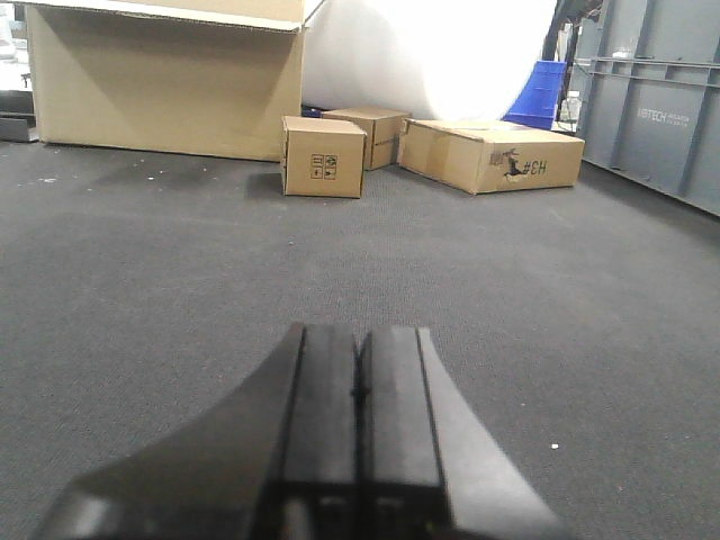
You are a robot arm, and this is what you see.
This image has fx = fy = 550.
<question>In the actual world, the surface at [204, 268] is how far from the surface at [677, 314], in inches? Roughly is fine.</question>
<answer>18 inches</answer>
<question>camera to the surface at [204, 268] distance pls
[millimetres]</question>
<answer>534 millimetres</answer>
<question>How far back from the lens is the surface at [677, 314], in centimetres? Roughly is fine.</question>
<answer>52 centimetres</answer>
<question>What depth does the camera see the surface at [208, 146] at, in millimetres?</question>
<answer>997 millimetres</answer>
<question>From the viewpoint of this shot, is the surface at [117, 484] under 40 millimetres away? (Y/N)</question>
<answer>N</answer>
